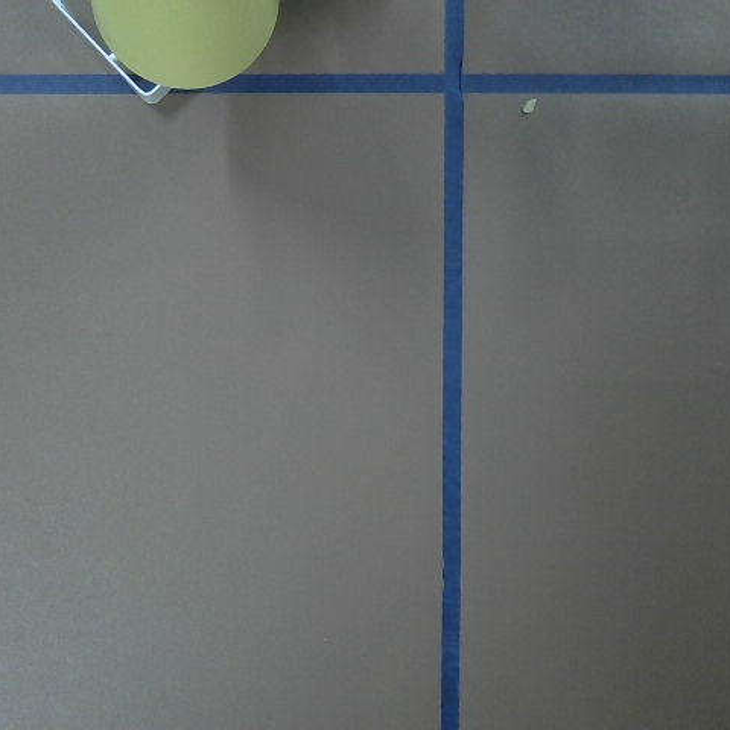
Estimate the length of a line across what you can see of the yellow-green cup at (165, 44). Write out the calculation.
Real size ≈ 6.2 cm
Endpoints: (108, 44), (266, 44)
Apparent size = 266 - 108 = 158 px
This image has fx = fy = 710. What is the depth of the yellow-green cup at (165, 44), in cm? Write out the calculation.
Distance from the camera = focal length * real size / apparent size = 710 * 6.2 / 158 = 27.9 cm
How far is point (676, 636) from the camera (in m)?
0.386
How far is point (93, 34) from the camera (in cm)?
36.4
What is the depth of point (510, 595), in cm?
38.4
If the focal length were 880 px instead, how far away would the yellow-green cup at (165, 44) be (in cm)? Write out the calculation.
Distance from the camera = focal length * real size / apparent size = 880 * 6.2 / 158 = 34.5 cm
